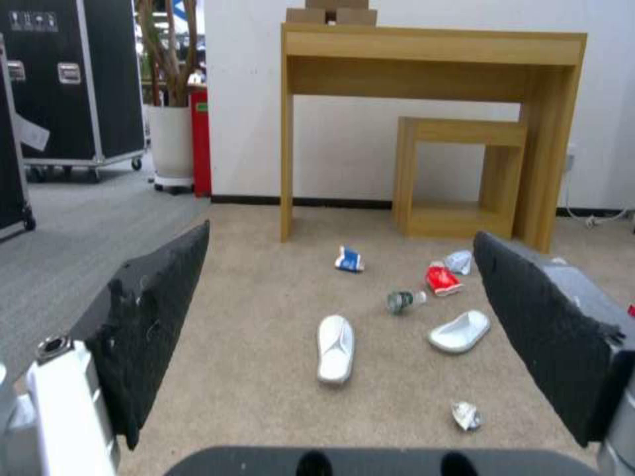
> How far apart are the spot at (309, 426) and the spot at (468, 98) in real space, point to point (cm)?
approx. 167.3 centimeters
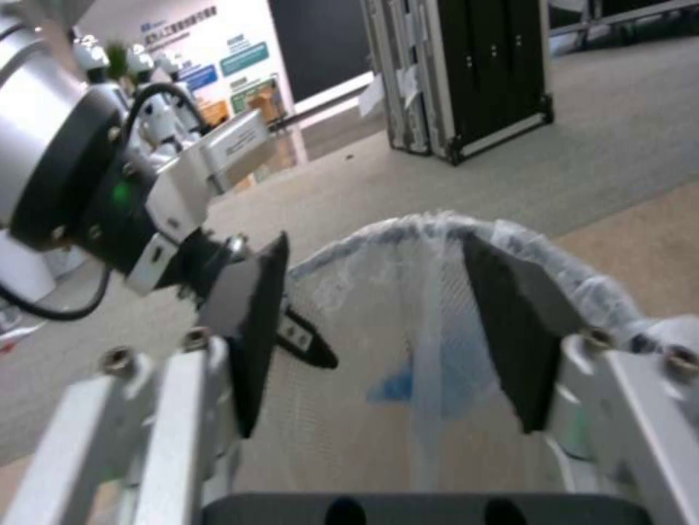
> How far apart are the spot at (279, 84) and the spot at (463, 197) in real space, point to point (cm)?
approx. 458.7 centimeters
